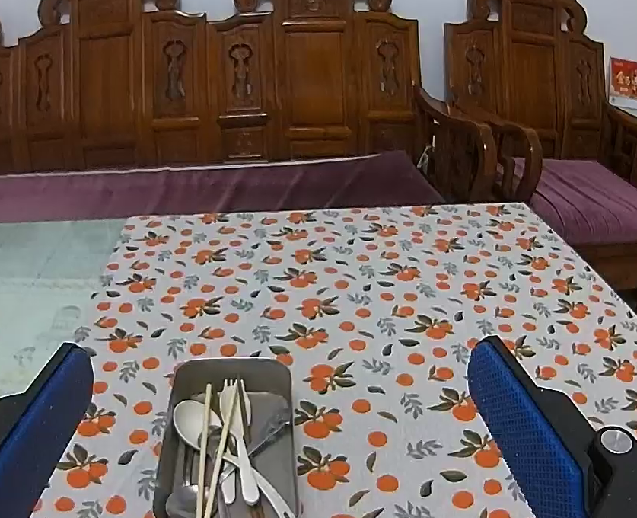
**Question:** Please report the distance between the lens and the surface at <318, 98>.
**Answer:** 4.8 feet

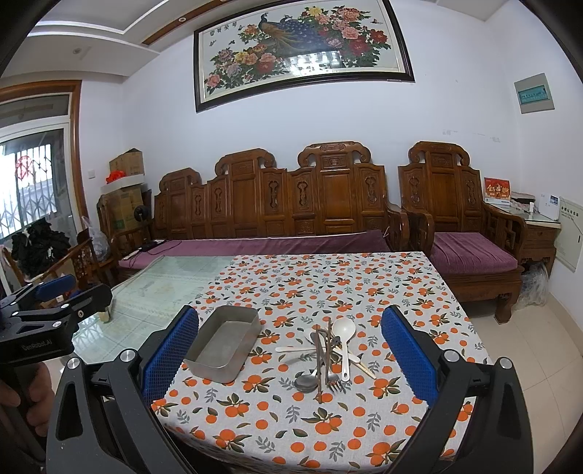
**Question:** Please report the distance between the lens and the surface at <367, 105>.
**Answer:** 4.3 feet

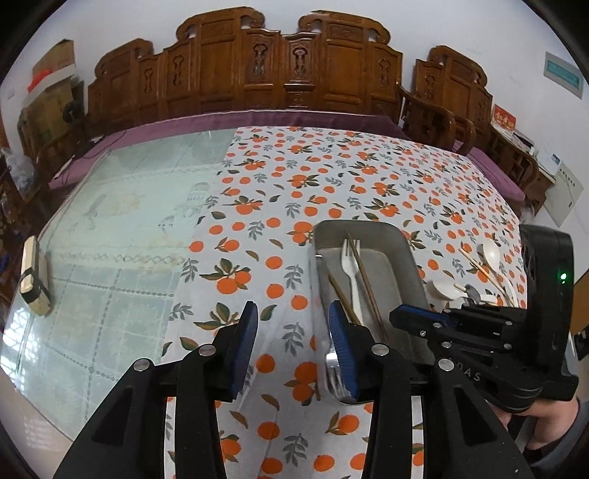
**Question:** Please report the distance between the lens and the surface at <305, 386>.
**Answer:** 0.7 feet

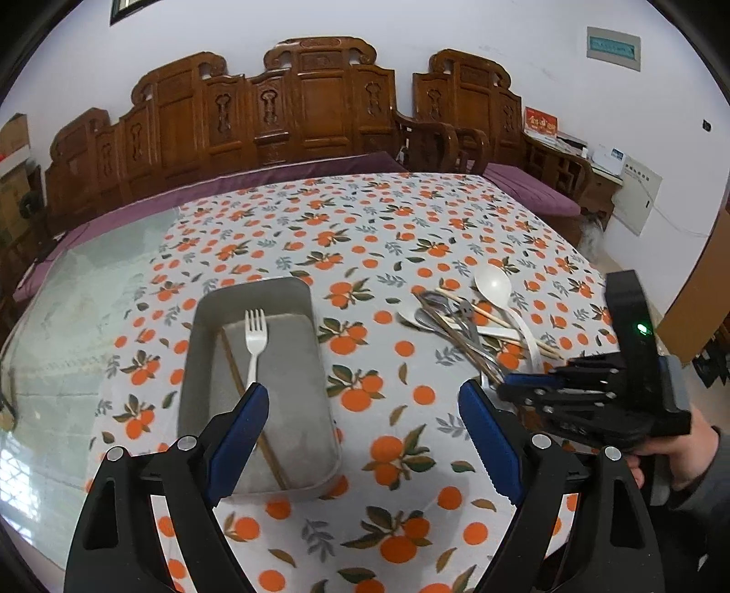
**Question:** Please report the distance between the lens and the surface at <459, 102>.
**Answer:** 3.7 feet

